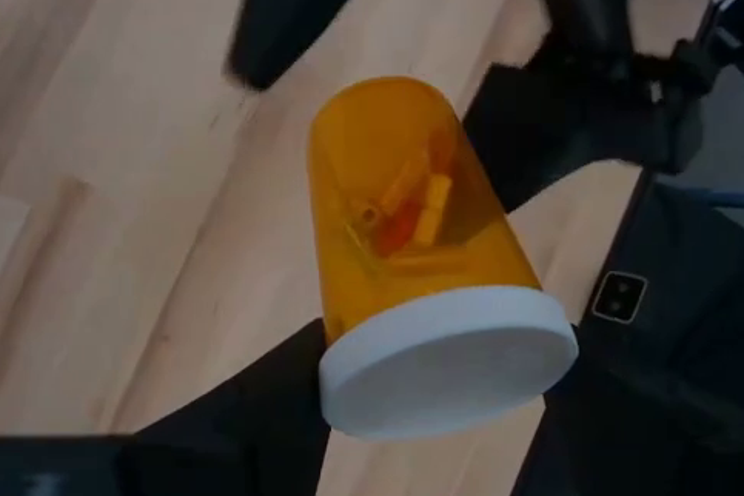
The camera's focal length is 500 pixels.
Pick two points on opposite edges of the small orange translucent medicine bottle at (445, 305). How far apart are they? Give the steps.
Real size ≈ 7.4 cm
Endpoints: (433, 89), (452, 429)
Apparent size = √((452 - 433)² + (429 - 89)²) = 341 px
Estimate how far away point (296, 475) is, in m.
0.076
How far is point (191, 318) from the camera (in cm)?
33.9
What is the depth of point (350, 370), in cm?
7.7
